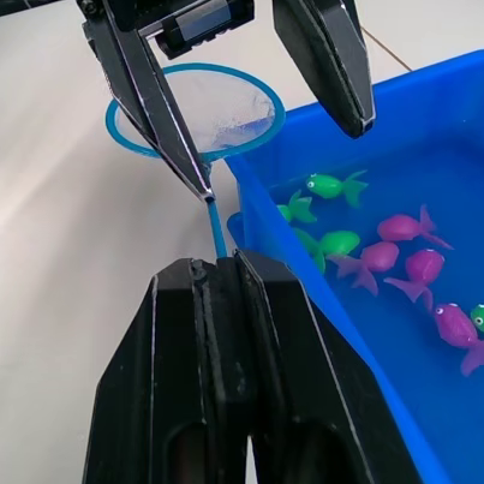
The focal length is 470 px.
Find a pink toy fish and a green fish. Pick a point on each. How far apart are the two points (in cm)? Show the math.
Pink toy fish: at (377, 257), depth ≈ 26.4 cm
Green fish: at (324, 185), depth ≈ 30.5 cm
Offset across the image ≈ 4.8 cm
Depth offset = 30.5 − 26.4 = 4.1 cm
Straight-line distance = √(offset across the image² + depth offset²) = √(4.8² + 4.1²) = 6.3 cm
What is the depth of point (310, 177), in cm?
31.2
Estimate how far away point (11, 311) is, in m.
0.304
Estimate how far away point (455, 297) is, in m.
0.250
